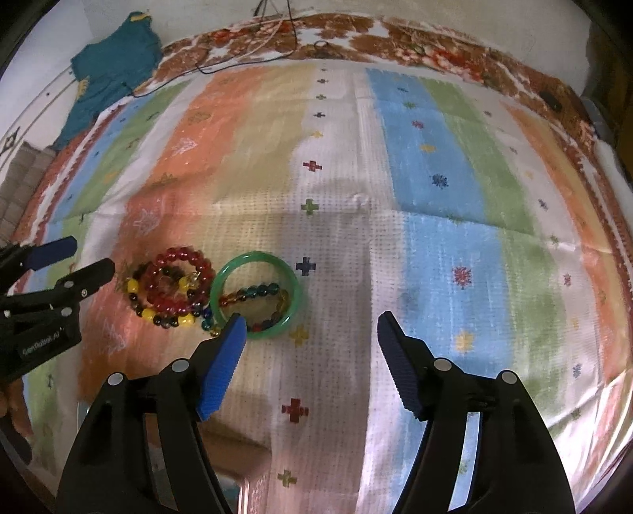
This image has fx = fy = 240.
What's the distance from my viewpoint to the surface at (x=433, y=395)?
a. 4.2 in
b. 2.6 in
b. 2.6 in

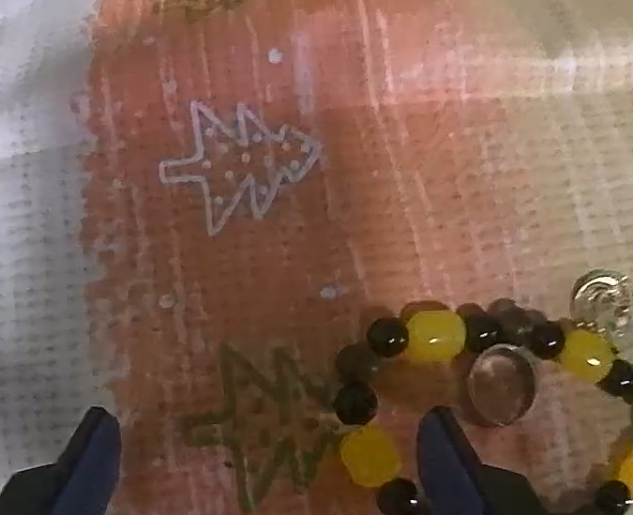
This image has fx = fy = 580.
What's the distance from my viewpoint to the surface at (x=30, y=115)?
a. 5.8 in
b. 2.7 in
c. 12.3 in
a. 5.8 in

